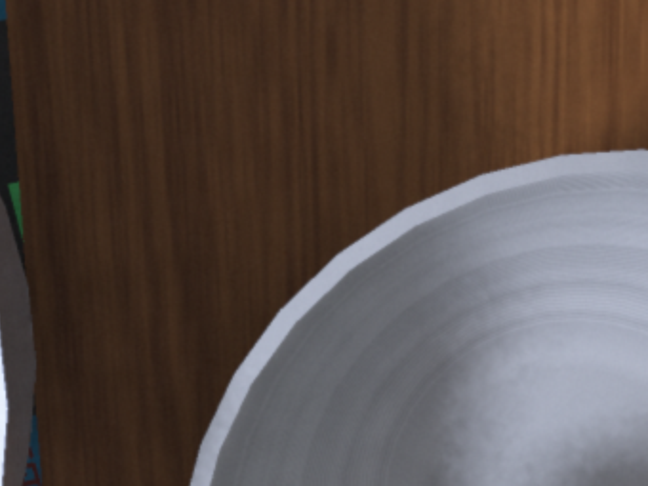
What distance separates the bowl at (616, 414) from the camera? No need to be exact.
About 16 cm.
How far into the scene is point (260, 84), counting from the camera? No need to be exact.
About 16 cm.
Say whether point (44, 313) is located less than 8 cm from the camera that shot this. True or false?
False.
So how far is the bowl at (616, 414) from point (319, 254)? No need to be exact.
About 7 cm.
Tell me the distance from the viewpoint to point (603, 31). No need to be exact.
About 15 cm.
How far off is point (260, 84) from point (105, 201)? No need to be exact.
About 4 cm.
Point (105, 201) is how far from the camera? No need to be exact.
About 17 cm.
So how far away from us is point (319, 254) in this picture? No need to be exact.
About 16 cm.
